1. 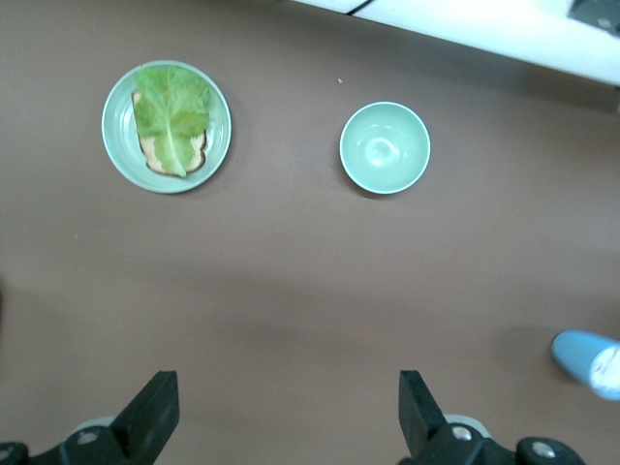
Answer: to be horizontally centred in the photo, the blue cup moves left.
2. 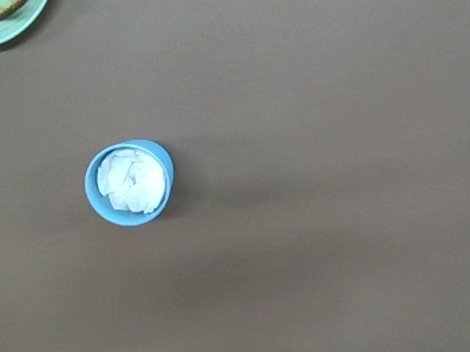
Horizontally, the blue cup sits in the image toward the left.
